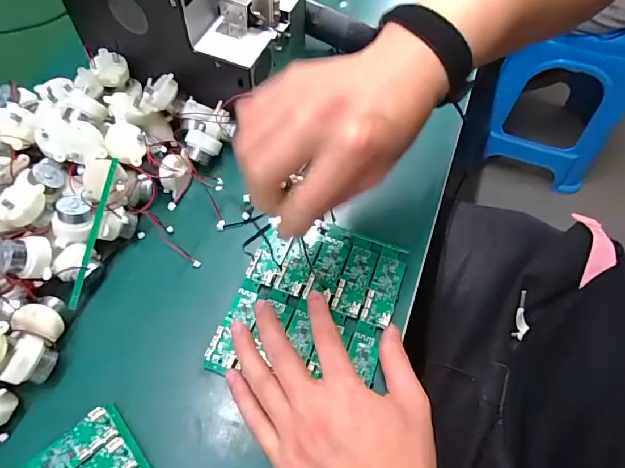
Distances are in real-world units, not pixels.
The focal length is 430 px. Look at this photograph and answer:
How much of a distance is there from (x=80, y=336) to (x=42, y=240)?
7.7cm

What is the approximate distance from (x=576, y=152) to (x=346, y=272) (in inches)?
42.34

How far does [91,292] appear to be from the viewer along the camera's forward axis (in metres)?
0.343

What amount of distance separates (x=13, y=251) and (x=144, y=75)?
0.206m

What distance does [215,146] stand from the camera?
0.391m

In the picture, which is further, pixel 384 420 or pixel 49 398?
pixel 49 398

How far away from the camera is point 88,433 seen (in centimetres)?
28.7

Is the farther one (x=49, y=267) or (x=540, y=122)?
(x=540, y=122)

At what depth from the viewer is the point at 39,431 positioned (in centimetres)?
29.1

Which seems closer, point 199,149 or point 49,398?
point 49,398

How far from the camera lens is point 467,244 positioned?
0.490 m

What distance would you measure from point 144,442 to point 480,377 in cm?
31.8

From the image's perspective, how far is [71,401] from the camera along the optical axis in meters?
0.301

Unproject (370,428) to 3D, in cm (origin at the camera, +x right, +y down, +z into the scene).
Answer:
(3.5, 11.6, 25.7)

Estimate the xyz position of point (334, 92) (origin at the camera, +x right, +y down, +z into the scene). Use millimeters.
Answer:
(12, -78, 238)

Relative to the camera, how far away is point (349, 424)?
25.6cm

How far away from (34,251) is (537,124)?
1.458 m

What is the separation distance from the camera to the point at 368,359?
0.321m

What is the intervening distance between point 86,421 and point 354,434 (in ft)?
0.594

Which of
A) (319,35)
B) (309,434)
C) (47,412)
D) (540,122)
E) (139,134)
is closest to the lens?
(309,434)

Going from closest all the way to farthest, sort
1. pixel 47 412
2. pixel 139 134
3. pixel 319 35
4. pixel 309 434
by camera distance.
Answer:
pixel 309 434, pixel 47 412, pixel 139 134, pixel 319 35

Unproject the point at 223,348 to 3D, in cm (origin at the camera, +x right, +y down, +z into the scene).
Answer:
(-6.6, 8.5, 31.7)

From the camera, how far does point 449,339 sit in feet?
1.532
